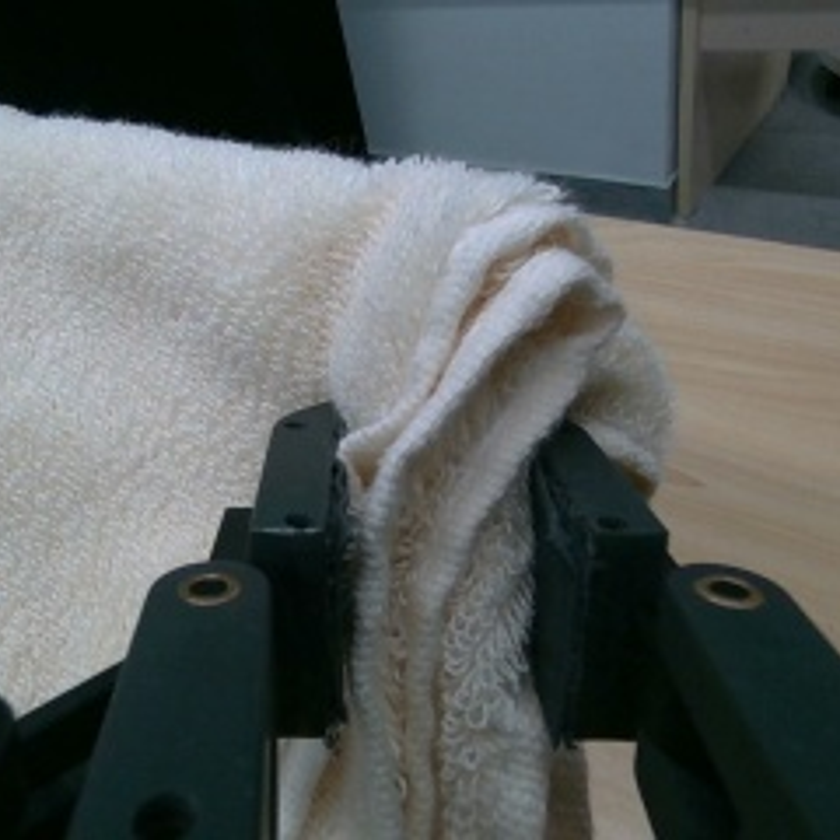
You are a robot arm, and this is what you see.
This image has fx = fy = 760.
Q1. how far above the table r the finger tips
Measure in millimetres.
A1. Roughly 190 millimeters

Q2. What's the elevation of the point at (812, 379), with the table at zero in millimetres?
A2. Roughly 0 millimeters

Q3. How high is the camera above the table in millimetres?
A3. Roughly 270 millimeters

